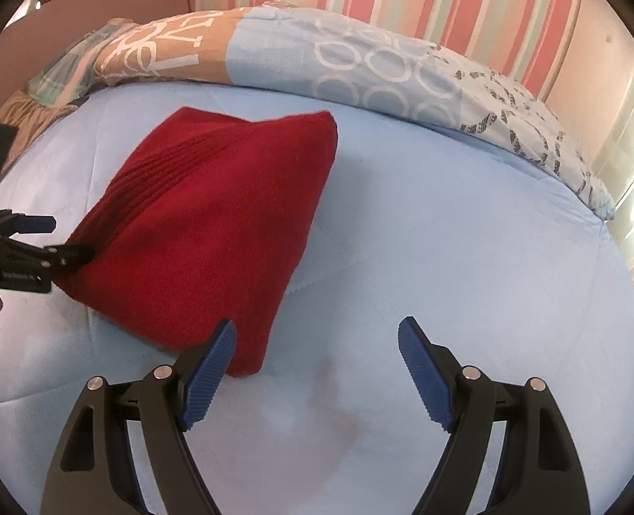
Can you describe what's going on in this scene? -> A folded red fabric item lies on a light blue padded surface, with a dark gripper touching its left corner. Another pair of dark gripper fingers with blue ribbed pads is open in the foreground. Along the back is a bunched-up patterned fabric with orange, blue and white sections, and striped material behind it.
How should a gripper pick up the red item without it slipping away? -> Pinch a folded edge or corner firmly between the fingers and lift slowly, since the fabric is soft and flexible.
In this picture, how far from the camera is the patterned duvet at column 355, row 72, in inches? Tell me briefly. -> I'd say 15.3 inches.
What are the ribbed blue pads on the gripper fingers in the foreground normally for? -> They give the fingers extra grip so that held objects are less likely to slip.
